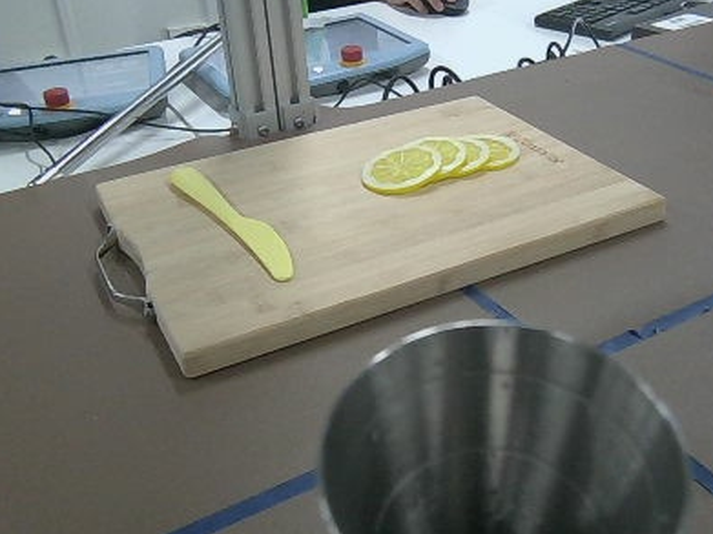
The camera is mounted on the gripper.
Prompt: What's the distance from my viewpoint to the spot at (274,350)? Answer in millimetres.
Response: 467

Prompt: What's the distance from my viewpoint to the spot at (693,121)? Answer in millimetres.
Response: 704

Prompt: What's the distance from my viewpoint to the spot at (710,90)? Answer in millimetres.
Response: 759

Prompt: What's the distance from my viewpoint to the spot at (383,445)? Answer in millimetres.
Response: 146

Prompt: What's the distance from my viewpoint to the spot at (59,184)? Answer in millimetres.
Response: 673

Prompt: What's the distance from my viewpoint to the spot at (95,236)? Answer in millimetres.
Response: 600

